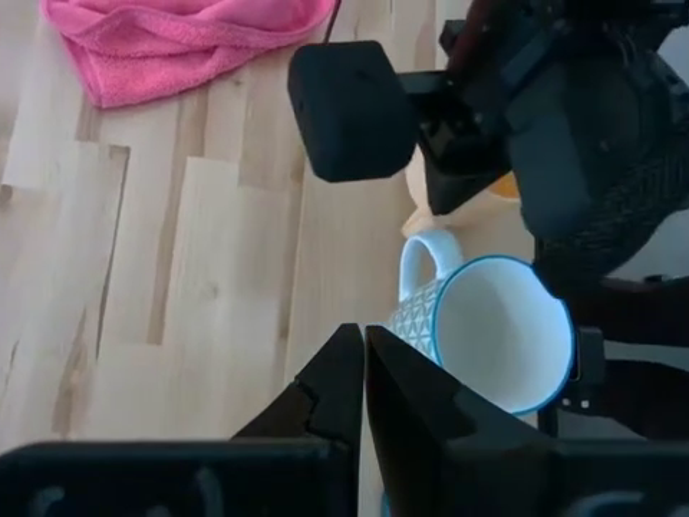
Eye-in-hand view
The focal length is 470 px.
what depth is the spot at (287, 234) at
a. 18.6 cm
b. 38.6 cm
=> b
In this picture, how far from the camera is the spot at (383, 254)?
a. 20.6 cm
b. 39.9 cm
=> b
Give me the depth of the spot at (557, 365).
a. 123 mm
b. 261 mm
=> b
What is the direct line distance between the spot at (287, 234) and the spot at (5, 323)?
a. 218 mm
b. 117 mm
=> a
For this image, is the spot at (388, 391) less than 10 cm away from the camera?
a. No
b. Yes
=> b
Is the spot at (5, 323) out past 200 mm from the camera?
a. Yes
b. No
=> a
